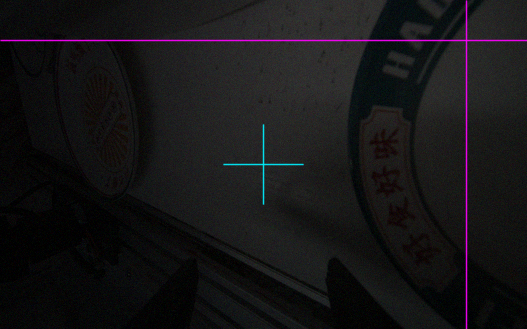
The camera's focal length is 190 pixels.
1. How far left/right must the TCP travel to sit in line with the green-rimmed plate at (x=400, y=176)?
right 6.4 cm
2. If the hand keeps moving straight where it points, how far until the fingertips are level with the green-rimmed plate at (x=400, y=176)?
1.1 cm
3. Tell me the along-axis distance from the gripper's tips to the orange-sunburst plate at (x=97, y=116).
15.7 cm
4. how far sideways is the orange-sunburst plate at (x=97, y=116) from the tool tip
left 19.2 cm
